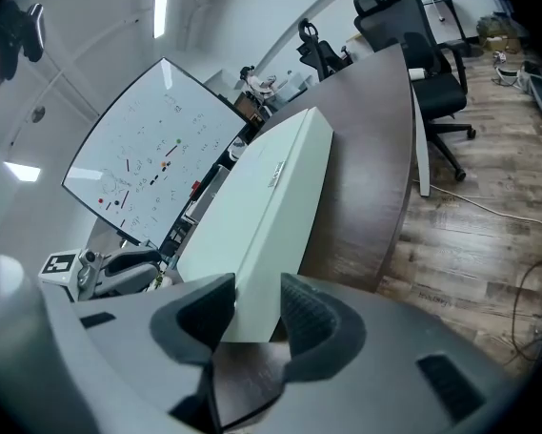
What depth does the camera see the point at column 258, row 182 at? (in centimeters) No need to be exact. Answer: The point at column 258, row 182 sits about 17 centimeters away.
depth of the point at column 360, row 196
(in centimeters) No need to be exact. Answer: Maybe 13 centimeters.
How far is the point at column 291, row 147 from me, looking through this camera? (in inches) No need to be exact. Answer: Roughly 7 inches from the viewpoint.
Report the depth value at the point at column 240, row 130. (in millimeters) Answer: About 973 millimeters.
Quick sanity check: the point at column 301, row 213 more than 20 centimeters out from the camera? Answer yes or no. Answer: no
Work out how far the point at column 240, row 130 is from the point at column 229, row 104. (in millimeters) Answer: 228 millimeters
